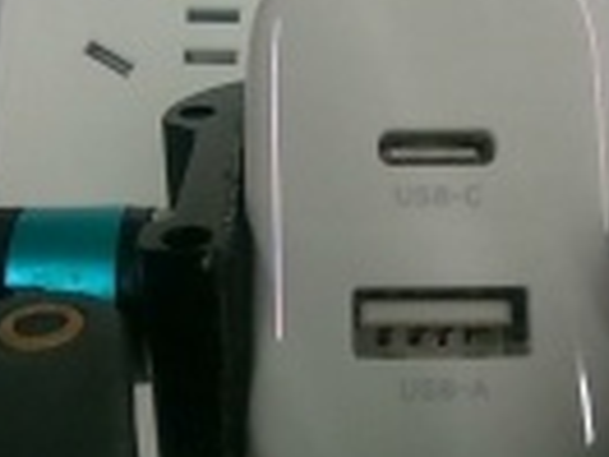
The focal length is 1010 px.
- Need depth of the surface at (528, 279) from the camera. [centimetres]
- Approx. 9 cm
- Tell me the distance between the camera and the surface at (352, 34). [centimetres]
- Approx. 9 cm
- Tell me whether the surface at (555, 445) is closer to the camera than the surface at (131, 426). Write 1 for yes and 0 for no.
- 0
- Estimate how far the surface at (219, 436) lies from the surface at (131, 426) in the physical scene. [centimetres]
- Approx. 2 cm
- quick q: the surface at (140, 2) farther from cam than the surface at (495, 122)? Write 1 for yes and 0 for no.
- 1
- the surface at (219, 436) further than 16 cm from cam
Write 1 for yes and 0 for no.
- 0
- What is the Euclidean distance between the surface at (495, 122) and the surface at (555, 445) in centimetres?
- Approx. 3 cm
